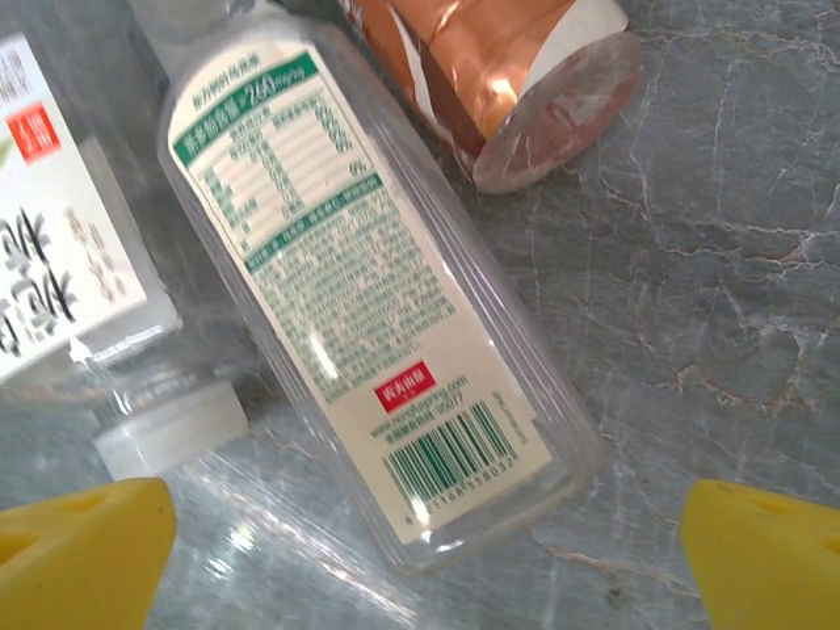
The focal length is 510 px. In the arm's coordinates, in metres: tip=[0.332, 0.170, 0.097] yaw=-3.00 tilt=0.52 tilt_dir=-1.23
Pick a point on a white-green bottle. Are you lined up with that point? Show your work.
White-green bottle: at (382, 330)
Where the gripper would land: (434, 482)
Gap right in the image ~ -0.012 m
Gap up in the image ~ 0.032 m
Image right, in the arm's axes = (cos(yaw), sin(yaw)) = (cos(-3.00), sin(-3.00)) = (-0.990, -0.141)
Image up, in the arm's axes = (-sin(yaw), cos(yaw)) = (0.141, -0.990)
Move = gap right * image right + gap up * image up = -0.012 * (-0.990, -0.141) + 0.032 * (0.141, -0.990) = (0.016, -0.030) m
Goal = tip + move = (0.332, 0.170) + (0.016, -0.030) = (0.348, 0.140) m
Distance to move = sqrt(0.016**2 + (-0.030)**2) = 0.034 m
Lined up (within 0.02 m)? 0.034 >= 0.02, so no
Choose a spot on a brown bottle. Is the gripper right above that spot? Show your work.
Brown bottle: at (512, 67)
Where the gripper would land: (434, 482)
Gap right in the image ~ 0.017 m
Gap up in the image ~ 0.090 m
Image right, in the arm's axes = (cos(yaw), sin(yaw)) = (cos(-3.00), sin(-3.00)) = (-0.990, -0.141)
Image up, in the arm's axes = (-sin(yaw), cos(yaw)) = (0.141, -0.990)
Move = gap right * image right + gap up * image up = 0.017 * (-0.990, -0.141) + 0.090 * (0.141, -0.990) = (-0.004, -0.091) m
Goal = tip + move = (0.332, 0.170) + (-0.004, -0.091) = (0.328, 0.079) m
Distance to move = sqrt((-0.004)**2 + (-0.091)**2) = 0.091 m
Lined up (within 0.02 m)? 0.091 >= 0.02, so no
